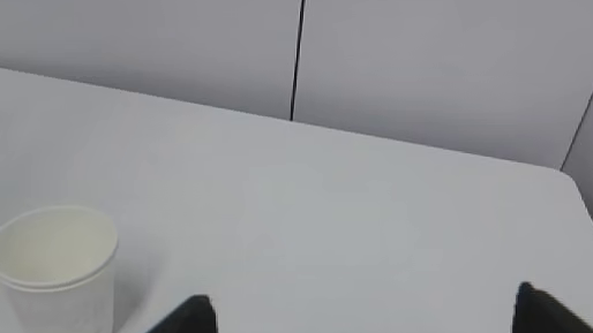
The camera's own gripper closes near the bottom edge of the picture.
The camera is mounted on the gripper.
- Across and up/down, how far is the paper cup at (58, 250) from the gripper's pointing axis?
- 20.7 cm left, 11.5 cm down.
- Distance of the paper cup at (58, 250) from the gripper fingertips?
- 34.5 cm.
